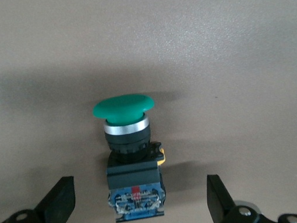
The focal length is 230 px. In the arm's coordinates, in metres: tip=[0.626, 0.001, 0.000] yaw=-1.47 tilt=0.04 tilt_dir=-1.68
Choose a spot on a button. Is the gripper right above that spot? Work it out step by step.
Button: pixel (131, 155)
Spot straight below the gripper: (140, 179)
Error right in the picture ~ -0.004 m
Error up in the picture ~ 0.027 m
Picture right, in the arm's axes = (cos(yaw), sin(yaw)) = (cos(-1.47), sin(-1.47)) = (0.101, -0.995)
Picture up, in the arm's axes = (-sin(yaw), cos(yaw)) = (0.995, 0.101)
Move = error right * picture right + error up * picture up = -0.004 * (0.101, -0.995) + 0.027 * (0.995, 0.101) = (0.026, 0.007) m
Goal = tip + move = (0.626, 0.001) + (0.026, 0.007) = (0.652, 0.008) m
Distance to move = sqrt(0.026**2 + 0.007**2) = 0.027 m
Lined up (within 0.02 m)? 0.027 >= 0.02, so no
